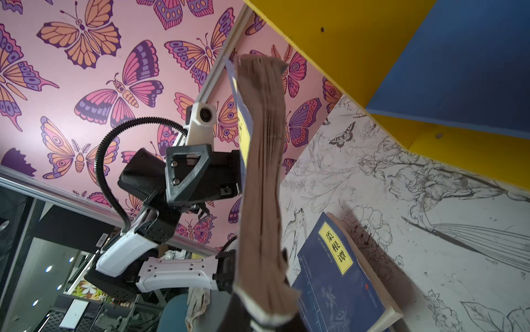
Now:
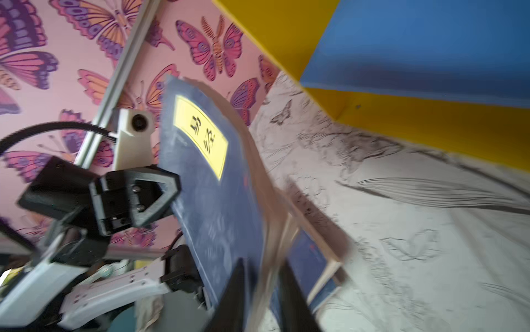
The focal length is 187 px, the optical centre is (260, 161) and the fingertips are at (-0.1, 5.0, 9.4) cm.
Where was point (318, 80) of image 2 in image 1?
[387, 109]
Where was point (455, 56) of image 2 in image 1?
out of view
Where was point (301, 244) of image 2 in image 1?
[353, 280]
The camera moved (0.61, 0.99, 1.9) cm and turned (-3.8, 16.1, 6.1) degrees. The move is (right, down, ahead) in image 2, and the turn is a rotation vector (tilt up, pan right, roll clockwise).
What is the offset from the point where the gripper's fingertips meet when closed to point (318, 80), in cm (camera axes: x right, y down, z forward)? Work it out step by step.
In image 1: (387, 109)
Lens distortion: small, but non-square pixels can throw off triangulation
Depth: about 28.0 cm
Right of the camera: about 8.7 cm
Down from the camera: about -11.3 cm
From the fingertips = (right, down, depth) - fingertips = (8.7, -11.3, 28.0) - (-0.1, 5.0, 9.4) = (8.8, -16.3, 18.6) cm
Is that point where the fingertips would close? no
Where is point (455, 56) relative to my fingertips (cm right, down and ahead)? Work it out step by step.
In image 1: out of view, so can't triangulate
Depth: about 16.2 cm
Right of the camera: about 17.0 cm
Down from the camera: about -8.6 cm
From the fingertips = (right, down, depth) - fingertips = (17.0, -8.6, 16.2) - (-0.1, 5.0, 9.4) = (17.1, -13.6, 6.8) cm
Is that point where the fingertips would close? no
